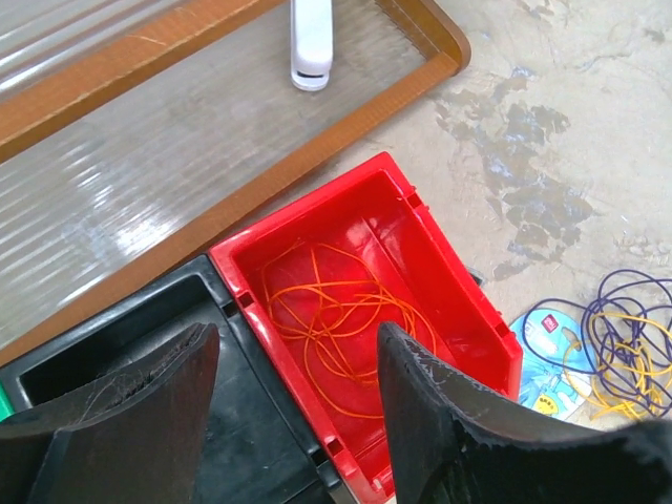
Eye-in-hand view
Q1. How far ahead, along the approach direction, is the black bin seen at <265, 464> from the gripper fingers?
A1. 1.8 centimetres

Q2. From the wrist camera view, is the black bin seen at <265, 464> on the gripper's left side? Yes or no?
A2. Yes

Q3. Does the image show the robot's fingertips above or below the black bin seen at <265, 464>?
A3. Above

